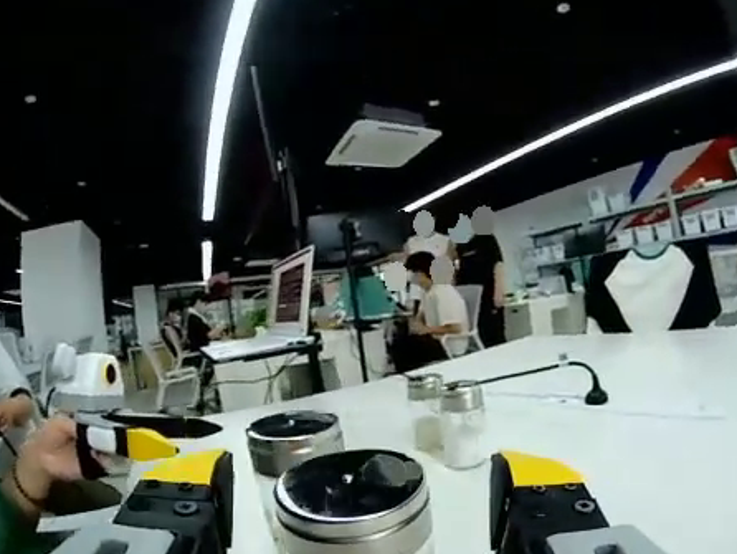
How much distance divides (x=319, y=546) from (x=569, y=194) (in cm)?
566.7

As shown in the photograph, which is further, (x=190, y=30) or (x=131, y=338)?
(x=131, y=338)

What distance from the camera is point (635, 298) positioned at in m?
0.84

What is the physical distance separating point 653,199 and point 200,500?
534.5 cm

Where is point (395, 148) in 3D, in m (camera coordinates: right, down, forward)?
(0.276, -1.300, 3.348)

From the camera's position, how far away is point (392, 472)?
106 millimetres

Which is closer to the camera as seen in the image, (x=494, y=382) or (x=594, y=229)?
(x=494, y=382)

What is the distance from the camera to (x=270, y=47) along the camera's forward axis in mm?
1952

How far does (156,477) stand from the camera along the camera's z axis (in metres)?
0.07

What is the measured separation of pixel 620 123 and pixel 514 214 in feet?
8.16

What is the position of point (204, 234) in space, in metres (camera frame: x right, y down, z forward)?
(-2.491, -0.683, 4.885)

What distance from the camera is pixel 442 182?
456.2 centimetres

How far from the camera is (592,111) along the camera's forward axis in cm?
294.7

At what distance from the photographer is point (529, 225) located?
206.01 inches

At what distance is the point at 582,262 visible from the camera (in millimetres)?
3297

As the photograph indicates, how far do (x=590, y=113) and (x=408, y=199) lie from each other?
2832 millimetres

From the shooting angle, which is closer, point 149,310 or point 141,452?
point 141,452
